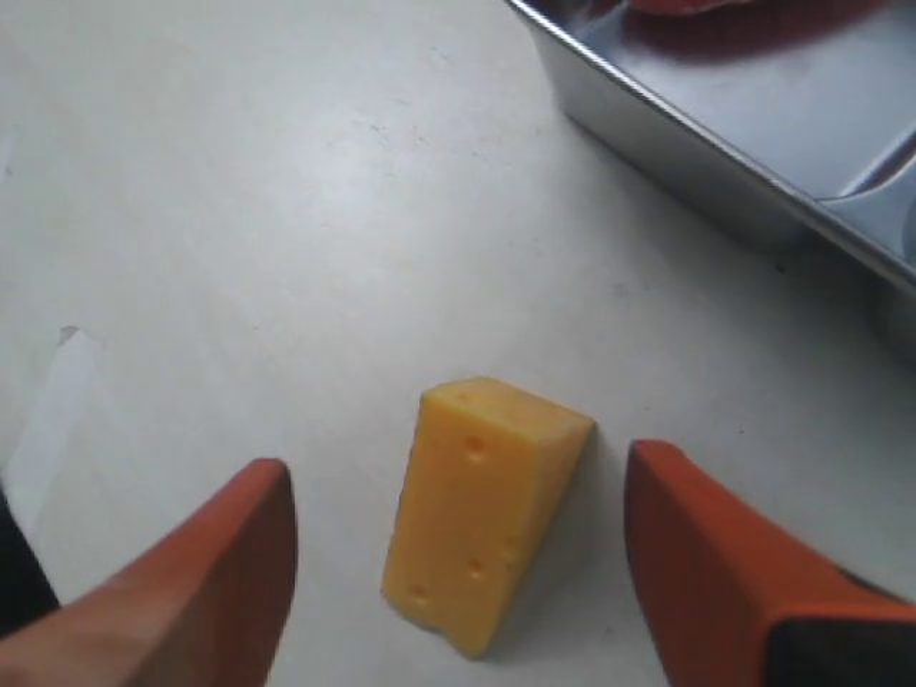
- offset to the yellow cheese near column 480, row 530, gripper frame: 0.004 m right / 0.028 m down / 0.032 m forward
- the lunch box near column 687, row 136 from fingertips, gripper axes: 0.051 m right / 0.055 m up / 0.062 m forward
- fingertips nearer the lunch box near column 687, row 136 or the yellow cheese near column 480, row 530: the yellow cheese
